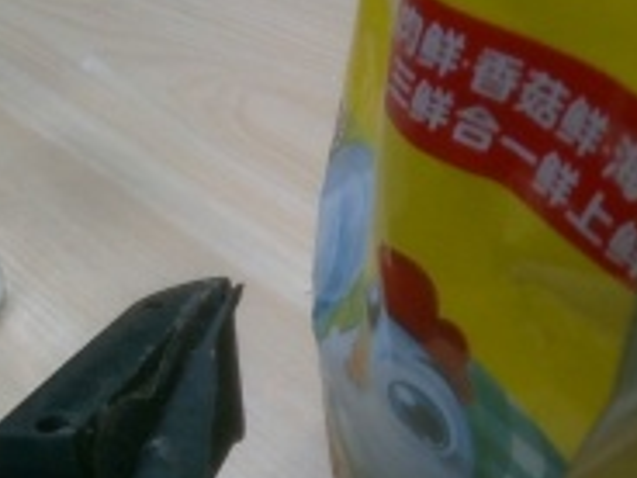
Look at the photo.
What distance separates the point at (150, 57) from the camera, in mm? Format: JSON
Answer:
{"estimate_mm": 353}
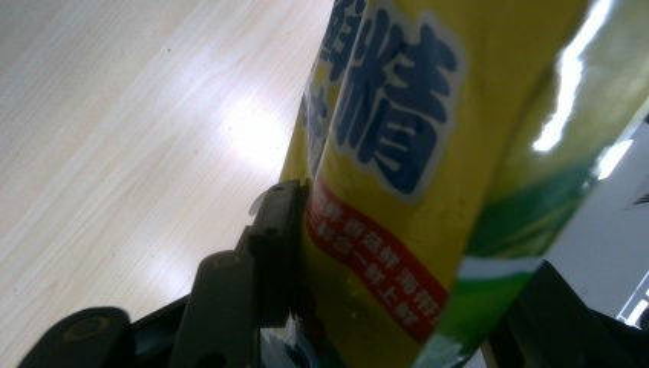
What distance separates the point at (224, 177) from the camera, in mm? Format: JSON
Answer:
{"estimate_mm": 394}
